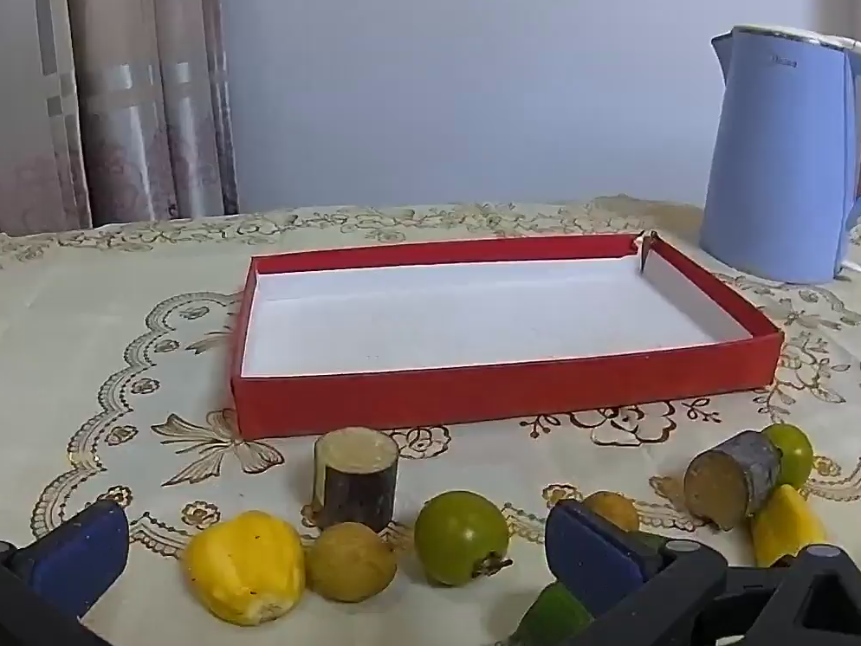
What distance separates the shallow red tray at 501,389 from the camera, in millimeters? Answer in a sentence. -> The shallow red tray at 501,389 is at a depth of 314 millimeters.
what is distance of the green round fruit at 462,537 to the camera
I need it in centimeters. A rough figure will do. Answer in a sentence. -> The green round fruit at 462,537 is at a depth of 22 centimeters.
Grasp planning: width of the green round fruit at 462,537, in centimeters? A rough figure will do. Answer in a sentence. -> Width-wise, the green round fruit at 462,537 comes in at 4 centimeters.
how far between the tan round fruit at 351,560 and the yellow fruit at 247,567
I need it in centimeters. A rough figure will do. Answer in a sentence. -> The Euclidean distance from the tan round fruit at 351,560 to the yellow fruit at 247,567 measures 4 centimeters.
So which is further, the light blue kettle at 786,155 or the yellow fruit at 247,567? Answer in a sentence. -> Out of the light blue kettle at 786,155 and the yellow fruit at 247,567, the one further from the camera is the light blue kettle.
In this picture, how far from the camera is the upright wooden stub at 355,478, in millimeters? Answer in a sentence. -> Seen from the camera, the upright wooden stub at 355,478 lies at a depth of 246 millimeters.
